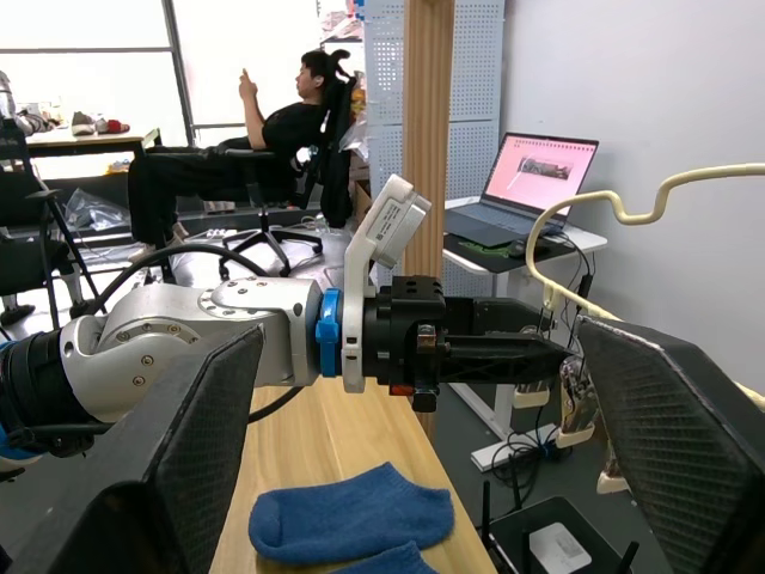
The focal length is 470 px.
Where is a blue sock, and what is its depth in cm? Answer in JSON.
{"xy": [360, 517], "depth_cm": 40.7}
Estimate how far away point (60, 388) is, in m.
0.238
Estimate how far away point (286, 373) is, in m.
0.259
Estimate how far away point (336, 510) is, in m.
0.414
